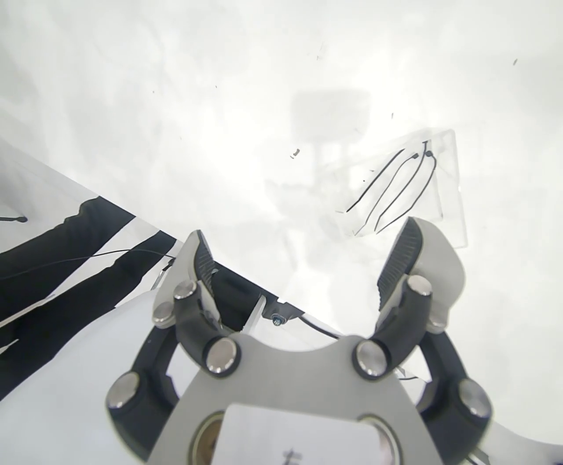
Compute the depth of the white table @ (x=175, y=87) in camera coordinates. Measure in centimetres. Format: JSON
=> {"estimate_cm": 19.9}
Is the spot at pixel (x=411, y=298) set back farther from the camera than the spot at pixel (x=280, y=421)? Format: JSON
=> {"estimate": true}
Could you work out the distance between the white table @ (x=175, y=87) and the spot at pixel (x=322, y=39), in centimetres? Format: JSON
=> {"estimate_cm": 15.1}
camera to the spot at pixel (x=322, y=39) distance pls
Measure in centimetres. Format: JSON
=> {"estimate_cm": 15.4}
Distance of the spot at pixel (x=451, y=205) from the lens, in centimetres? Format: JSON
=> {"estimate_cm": 17.9}
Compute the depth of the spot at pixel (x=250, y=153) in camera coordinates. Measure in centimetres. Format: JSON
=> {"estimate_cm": 20.9}
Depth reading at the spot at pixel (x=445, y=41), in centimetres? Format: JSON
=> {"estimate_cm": 13.7}
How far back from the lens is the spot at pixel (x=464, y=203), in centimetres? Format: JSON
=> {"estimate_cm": 17.6}
